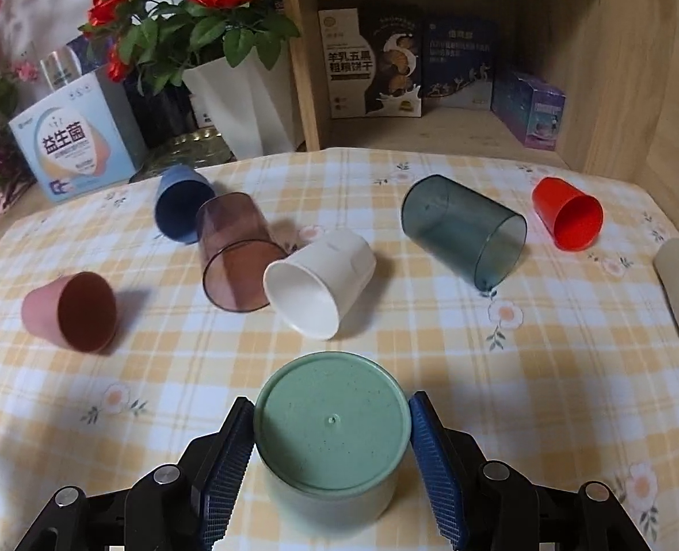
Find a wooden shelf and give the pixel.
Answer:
[460,130]

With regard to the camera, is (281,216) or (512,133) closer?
(281,216)

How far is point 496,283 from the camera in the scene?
0.930 feet

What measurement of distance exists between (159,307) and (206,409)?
0.124 metres

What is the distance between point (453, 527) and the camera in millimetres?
61

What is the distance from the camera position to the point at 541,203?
0.328m

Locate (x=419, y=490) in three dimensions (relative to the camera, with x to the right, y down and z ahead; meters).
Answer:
(0.049, 0.124, 0.178)

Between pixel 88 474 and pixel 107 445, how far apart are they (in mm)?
30

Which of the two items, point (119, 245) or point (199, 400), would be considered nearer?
point (199, 400)

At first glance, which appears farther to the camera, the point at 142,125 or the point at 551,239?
the point at 142,125

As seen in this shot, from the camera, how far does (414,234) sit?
12.21 inches

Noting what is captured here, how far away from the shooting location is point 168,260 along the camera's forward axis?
1.144 feet

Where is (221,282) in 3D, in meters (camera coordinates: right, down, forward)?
(-0.089, 0.004, 0.259)

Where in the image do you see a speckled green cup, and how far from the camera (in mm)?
[330, 433], 108 mm

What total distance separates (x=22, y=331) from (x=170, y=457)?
0.962 ft

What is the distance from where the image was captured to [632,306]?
0.848ft

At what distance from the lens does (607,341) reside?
234 millimetres

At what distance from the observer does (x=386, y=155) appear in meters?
0.463

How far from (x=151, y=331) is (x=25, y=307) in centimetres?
15.1
